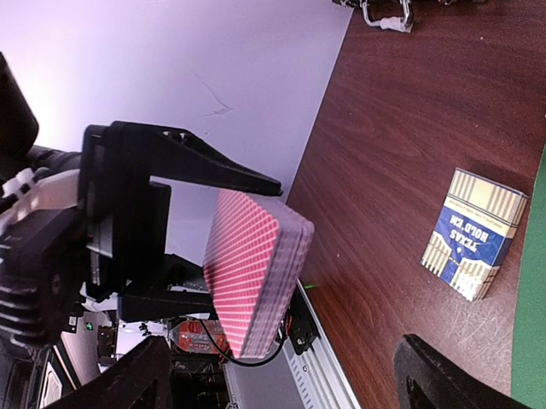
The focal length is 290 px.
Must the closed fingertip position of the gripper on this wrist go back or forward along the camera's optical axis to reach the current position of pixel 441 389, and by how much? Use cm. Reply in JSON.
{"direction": "back", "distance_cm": 3.3}

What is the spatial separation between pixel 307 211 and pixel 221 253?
1.134 ft

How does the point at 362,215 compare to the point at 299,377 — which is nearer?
the point at 362,215

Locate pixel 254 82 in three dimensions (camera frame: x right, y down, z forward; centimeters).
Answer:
(-4.1, -21.8, 49.3)

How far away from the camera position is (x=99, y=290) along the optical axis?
14.2 centimetres

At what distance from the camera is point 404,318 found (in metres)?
0.261

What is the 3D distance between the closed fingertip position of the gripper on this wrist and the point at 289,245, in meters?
0.040

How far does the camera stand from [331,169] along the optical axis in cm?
43.2

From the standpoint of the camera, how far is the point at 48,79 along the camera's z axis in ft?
1.238

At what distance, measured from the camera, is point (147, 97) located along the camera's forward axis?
458 millimetres

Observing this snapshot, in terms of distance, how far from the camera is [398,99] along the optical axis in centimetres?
30.8

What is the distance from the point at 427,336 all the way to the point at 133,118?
1.800ft

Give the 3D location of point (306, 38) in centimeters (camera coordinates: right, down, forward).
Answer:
(5.4, -29.7, 46.7)

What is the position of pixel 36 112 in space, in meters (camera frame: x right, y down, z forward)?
(-0.457, -0.171, 0.397)

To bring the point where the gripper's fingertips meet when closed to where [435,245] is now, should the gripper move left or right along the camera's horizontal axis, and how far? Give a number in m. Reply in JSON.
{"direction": "right", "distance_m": 0.134}

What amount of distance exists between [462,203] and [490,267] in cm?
5.8

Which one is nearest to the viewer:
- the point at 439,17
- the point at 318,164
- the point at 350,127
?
the point at 439,17

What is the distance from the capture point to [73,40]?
0.359 m

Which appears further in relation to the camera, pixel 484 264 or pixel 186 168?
pixel 484 264

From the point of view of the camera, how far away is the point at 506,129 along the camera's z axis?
0.181 meters

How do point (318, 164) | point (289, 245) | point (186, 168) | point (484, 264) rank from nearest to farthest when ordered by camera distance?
point (289, 245) → point (186, 168) → point (484, 264) → point (318, 164)

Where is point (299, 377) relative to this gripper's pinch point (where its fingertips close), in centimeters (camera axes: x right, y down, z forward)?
(3.4, 23.5, 32.5)

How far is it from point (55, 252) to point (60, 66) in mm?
504

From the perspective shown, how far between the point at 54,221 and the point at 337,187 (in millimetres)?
370

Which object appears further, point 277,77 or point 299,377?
point 277,77

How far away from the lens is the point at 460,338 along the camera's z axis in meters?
0.196

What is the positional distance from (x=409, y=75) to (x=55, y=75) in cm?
56.4
